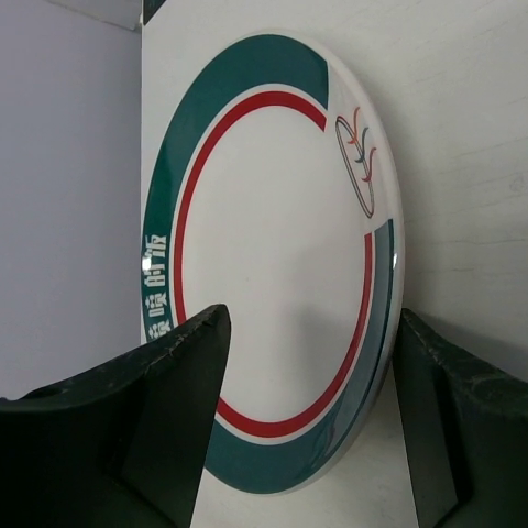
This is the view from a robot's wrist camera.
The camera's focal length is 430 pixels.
Relative to where the hand is now, is the white teal-rimmed plate at [274, 219] left or right?
left
How much reach is still needed along the approach axis to get level with the white teal-rimmed plate at [274, 219]? (in cm)
approx. 6.2 cm
